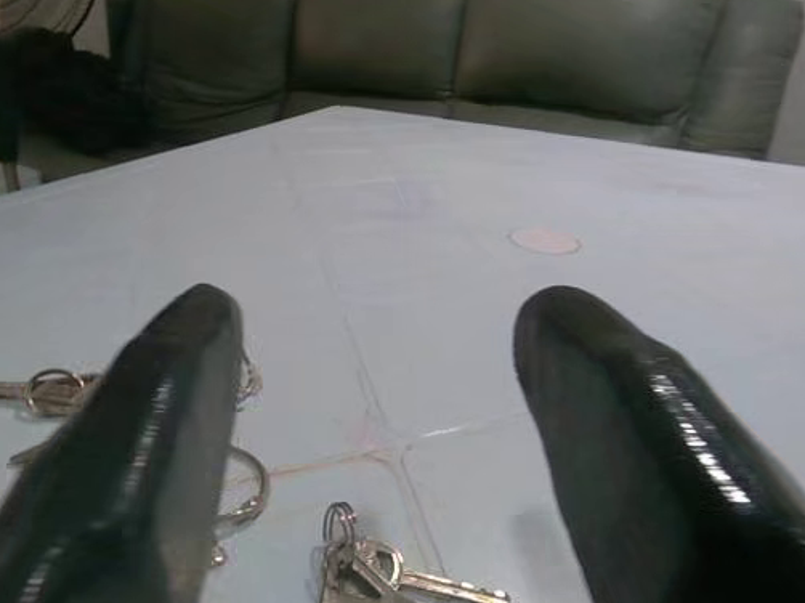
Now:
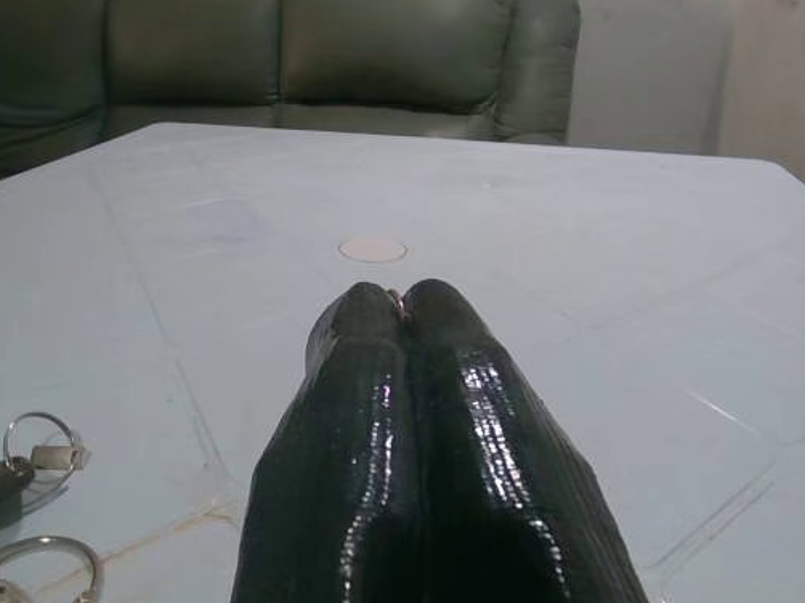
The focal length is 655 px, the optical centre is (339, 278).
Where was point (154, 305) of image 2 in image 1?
[326, 265]
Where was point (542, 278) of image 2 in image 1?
[731, 290]
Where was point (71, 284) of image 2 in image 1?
[252, 238]
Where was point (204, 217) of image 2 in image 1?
[376, 193]
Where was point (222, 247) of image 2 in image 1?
[392, 222]
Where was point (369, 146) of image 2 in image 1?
[545, 144]
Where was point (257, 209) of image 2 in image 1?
[428, 191]
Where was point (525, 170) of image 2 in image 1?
[717, 183]
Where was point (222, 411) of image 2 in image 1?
[385, 366]
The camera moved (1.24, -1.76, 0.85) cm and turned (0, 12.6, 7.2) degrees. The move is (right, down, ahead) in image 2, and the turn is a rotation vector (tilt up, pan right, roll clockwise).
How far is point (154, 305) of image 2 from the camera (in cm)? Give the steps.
In image 1: (326, 265)
Lens distortion: small
Without the rotation = (326, 265) rotated by (0, -12.6, -7.2) degrees = (178, 276)
Disparity in y = 276 - 305 = -29 px
Pixels from centre = 276 - 278 = -2 px
Depth = (focal length × move down - pixels from centre × move ahead) / disparity = (655 × (-1.76) - (-2) × 0.85) / (-29) = (-1152.8 - (-1.7)) / (-29) = -1151.1 / (-29) = 39.7 cm
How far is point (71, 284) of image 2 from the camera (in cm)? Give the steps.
In image 1: (252, 238)
Lens distortion: small
Without the rotation = (252, 238) rotated by (0, -12.6, -7.2) degrees = (94, 257)
Disparity in y = 257 - 284 = -27 px
Pixels from centre = 257 - 278 = -21 px
Depth = (focal length × move down - pixels from centre × move ahead) / disparity = (655 × (-1.76) - (-21) × 0.85) / (-27) = (-1152.8 - (-17.85)) / (-27) = -1134.95 / (-27) = 42.0 cm
